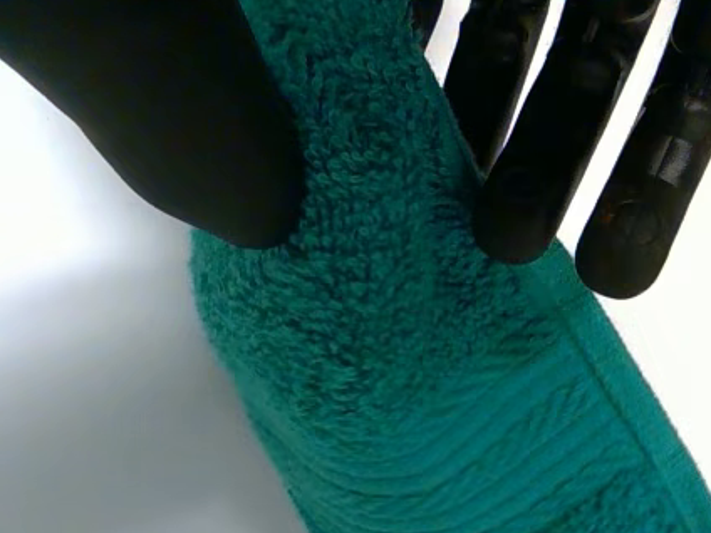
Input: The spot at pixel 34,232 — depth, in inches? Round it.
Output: I'd say 8in.
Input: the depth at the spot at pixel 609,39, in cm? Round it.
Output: It's roughly 12cm from the lens.
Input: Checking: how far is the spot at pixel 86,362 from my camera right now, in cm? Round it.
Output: Around 20cm.
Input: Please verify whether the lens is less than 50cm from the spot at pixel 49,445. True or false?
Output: True.
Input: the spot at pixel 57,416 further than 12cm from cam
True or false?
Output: True.
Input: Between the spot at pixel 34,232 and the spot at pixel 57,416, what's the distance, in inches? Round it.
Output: It's about 2in.
